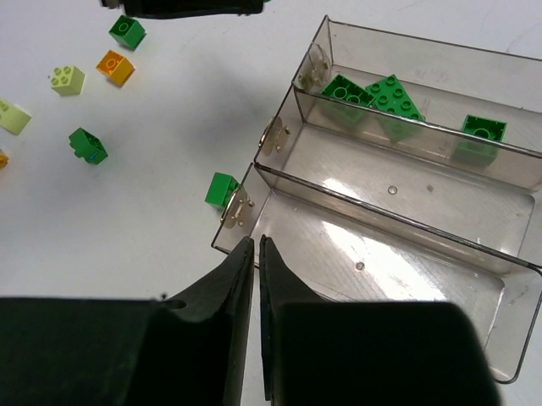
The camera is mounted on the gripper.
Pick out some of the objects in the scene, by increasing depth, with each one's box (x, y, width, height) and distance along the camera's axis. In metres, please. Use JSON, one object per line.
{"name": "green toy block", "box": [452, 115, 55, 52], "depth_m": 0.266}
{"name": "clear plastic organizer tray", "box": [213, 17, 329, 366], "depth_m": 0.318}
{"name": "green toy block", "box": [205, 173, 35, 36], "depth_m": 0.322}
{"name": "green toy block", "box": [366, 74, 58, 68], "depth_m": 0.326}
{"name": "green toy block", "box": [321, 74, 53, 49], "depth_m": 0.329}
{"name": "green toy block", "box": [69, 128, 39, 36], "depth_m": 0.380}
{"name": "orange toy block", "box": [97, 50, 38, 36], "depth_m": 0.418}
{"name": "green toy block", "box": [51, 66, 35, 30], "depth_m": 0.434}
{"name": "green toy block", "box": [0, 99, 31, 35], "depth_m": 0.450}

